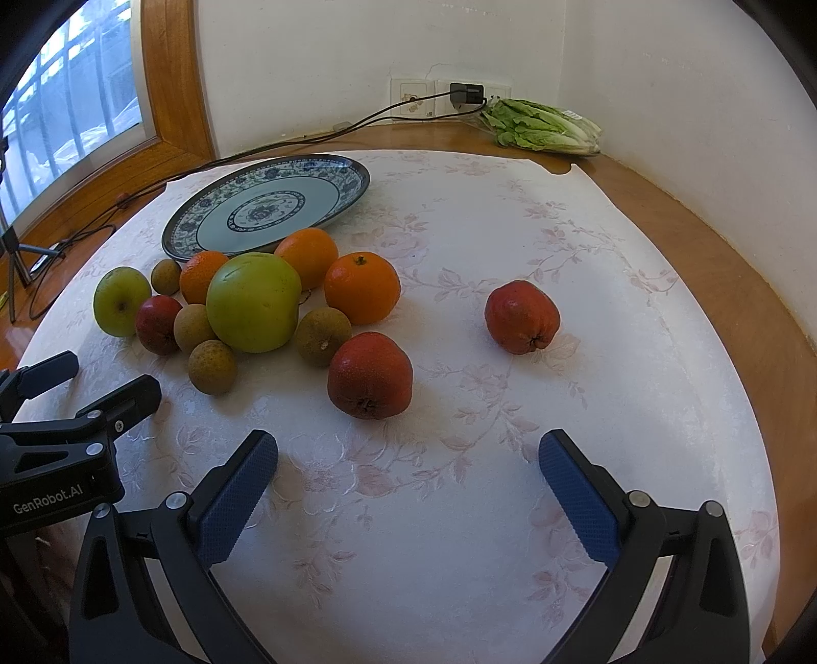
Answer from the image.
Prompt: Seen from the wrist camera, is moving the red fruit near (x=523, y=319) toward the patterned plate near (x=248, y=211) a move to the right or to the left?
Response: left

Prompt: Hey, can you tell me if the red fruit near (x=523, y=319) is narrower than 7 cm?
Response: yes

Prompt: Which way, left or right, should the red apple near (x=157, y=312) be dragged across the image to reach the white cloth near (x=418, y=536)?
Response: right

Prompt: In camera depth, does carrying the patterned plate near (x=248, y=211) to the white cloth near (x=418, y=536) take it farther from the lens or closer to the lens?
Response: closer

